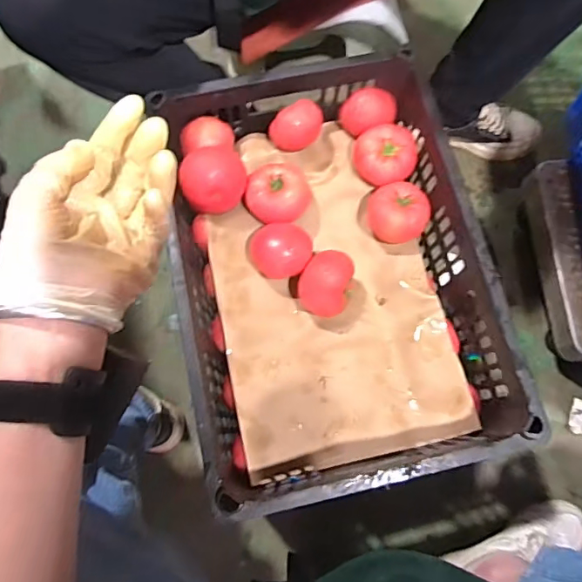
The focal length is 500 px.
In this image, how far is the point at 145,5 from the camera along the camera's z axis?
0.564 meters

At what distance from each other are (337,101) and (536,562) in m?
0.653

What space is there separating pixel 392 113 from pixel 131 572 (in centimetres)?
61.9

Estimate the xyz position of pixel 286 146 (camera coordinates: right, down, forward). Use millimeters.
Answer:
(-7, -199, 687)

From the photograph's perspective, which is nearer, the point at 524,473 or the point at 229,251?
the point at 229,251

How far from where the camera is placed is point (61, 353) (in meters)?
0.253

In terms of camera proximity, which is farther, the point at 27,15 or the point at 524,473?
the point at 524,473

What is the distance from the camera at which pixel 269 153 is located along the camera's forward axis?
2.359 feet

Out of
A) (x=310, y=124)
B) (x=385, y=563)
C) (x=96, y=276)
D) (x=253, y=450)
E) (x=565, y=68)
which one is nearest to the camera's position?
(x=96, y=276)

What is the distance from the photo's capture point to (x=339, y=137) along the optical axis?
2.376 ft

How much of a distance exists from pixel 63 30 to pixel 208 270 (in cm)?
32.2

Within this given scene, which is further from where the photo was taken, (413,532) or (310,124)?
(413,532)

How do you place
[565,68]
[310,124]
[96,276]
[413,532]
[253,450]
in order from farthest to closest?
[565,68]
[413,532]
[310,124]
[253,450]
[96,276]

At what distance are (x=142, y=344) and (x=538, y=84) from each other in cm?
95.3

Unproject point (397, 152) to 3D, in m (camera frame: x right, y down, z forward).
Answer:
(0.142, -0.185, 0.662)

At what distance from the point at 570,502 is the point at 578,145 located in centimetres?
55.8

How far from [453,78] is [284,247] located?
1.396ft

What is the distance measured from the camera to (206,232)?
26.73 inches

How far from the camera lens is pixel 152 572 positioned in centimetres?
34.7

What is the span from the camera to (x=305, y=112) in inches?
25.92

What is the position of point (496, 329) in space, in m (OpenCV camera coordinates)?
(0.233, 0.044, 0.565)

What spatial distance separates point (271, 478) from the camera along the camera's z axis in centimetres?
58.9

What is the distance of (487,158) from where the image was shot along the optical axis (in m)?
0.950
